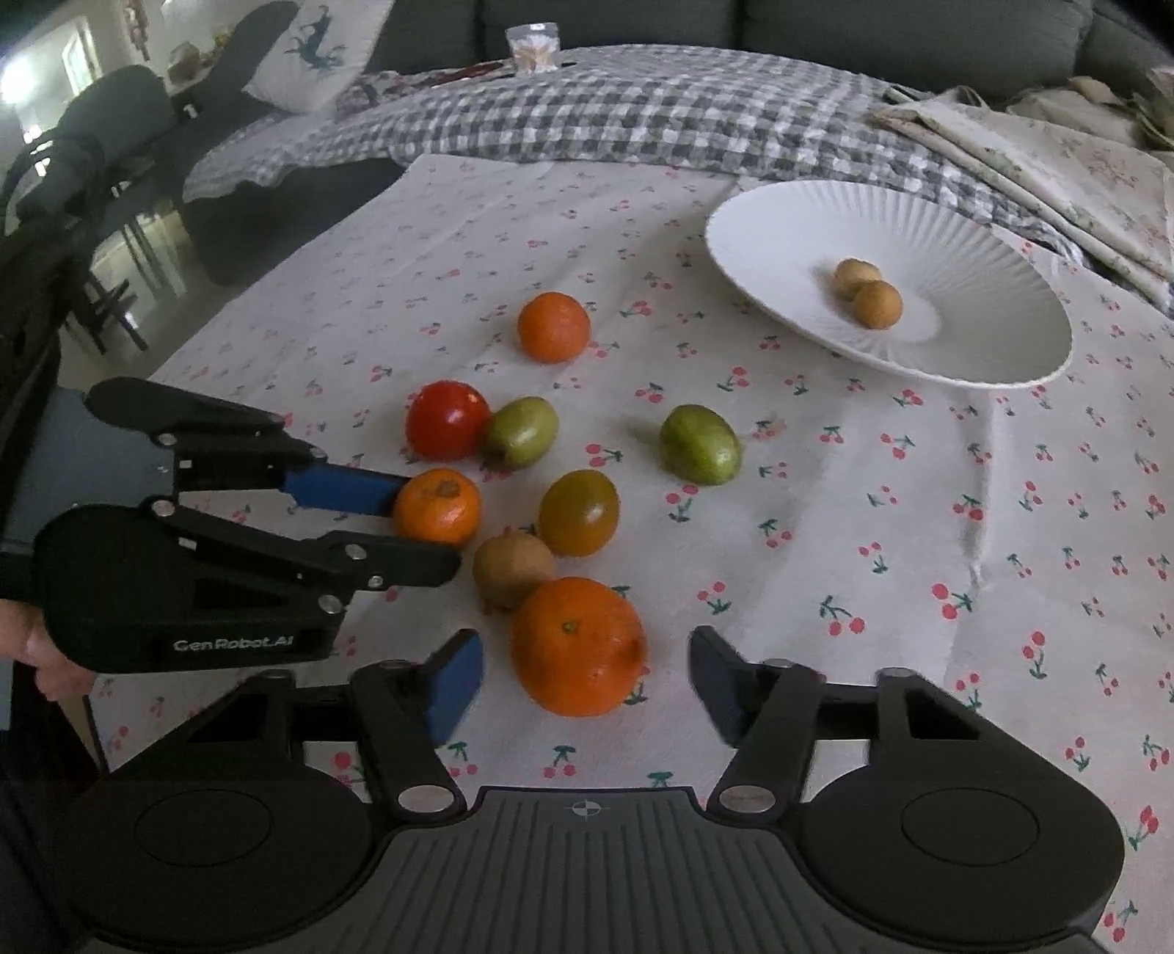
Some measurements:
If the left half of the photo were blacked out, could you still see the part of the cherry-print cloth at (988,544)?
Yes
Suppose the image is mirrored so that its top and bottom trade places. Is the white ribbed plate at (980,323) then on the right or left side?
Right
